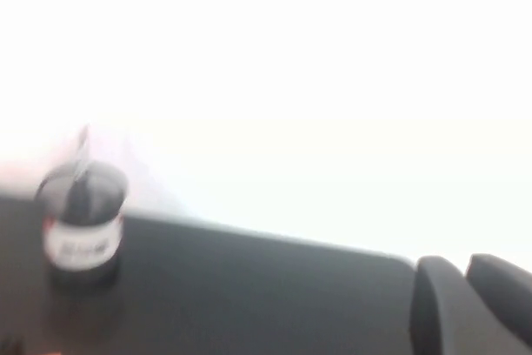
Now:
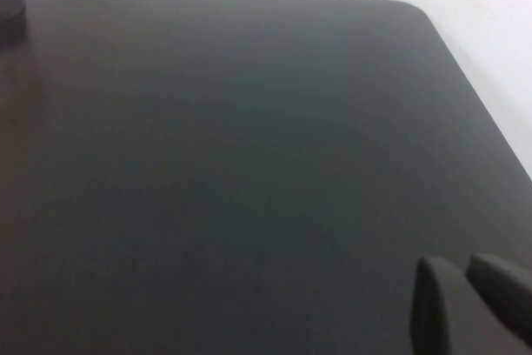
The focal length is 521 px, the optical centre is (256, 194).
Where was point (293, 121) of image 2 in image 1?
out of view
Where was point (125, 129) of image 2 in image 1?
out of view
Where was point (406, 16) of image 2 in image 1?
[367, 287]
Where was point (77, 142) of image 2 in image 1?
out of view
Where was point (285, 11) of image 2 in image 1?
[270, 293]
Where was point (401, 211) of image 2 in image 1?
out of view
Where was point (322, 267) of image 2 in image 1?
out of view
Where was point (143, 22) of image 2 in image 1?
[160, 323]
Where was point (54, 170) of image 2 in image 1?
out of view
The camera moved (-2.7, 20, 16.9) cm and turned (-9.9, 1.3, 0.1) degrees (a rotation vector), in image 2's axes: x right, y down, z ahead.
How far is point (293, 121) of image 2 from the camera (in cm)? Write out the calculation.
In image 1: out of view, so can't triangulate
Estimated depth ≈ 39.0 cm
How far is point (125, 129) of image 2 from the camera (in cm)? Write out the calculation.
In image 1: out of view, so can't triangulate
Estimated depth ≈ 35.0 cm
